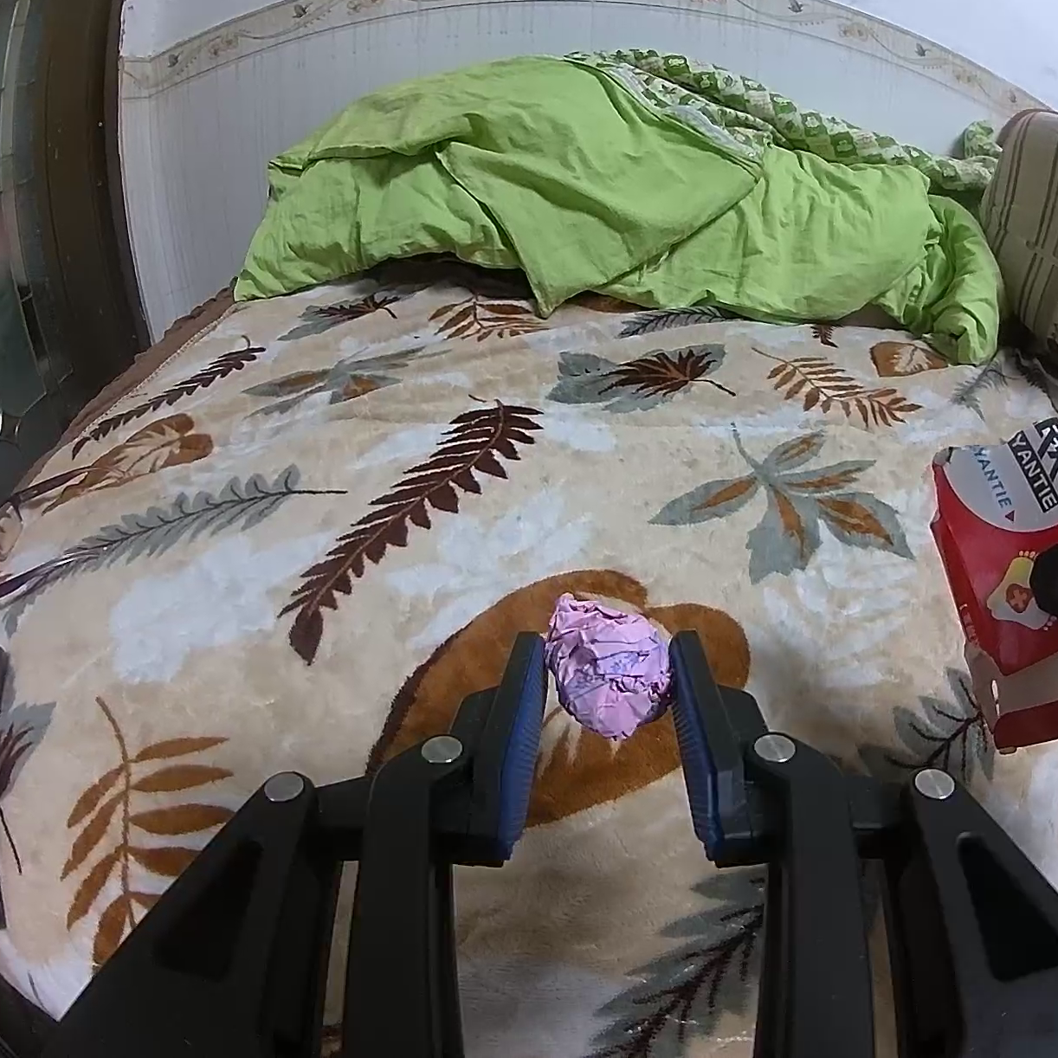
- Does the rumpled green quilt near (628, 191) or the leaf-patterned blanket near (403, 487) sit farther from the camera?
= rumpled green quilt
- width of the crumpled pink paper ball? I need it in millimeters. A rough figure will do. Just the number.
= 27
- How far off is the crumpled pink paper ball from whoever took this picture? I need it in millimeters. A rough figure will do. Just the number.
= 100
